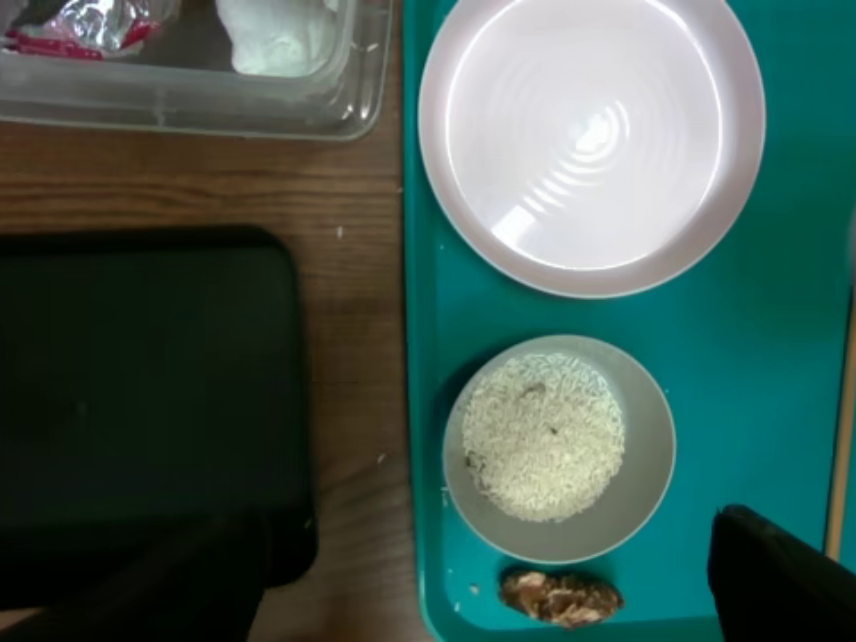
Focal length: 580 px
Aiming the tool tip at the brown food scrap @ (571, 600) without moving forward requires 4.6 cm to the right and 21.7 cm down.
The distance from the fingertips to the teal tray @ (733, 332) is 28.9 cm.
Moving straight along its axis, the tool tip reaches the level of the brown food scrap @ (571, 600) after 15.7 cm.
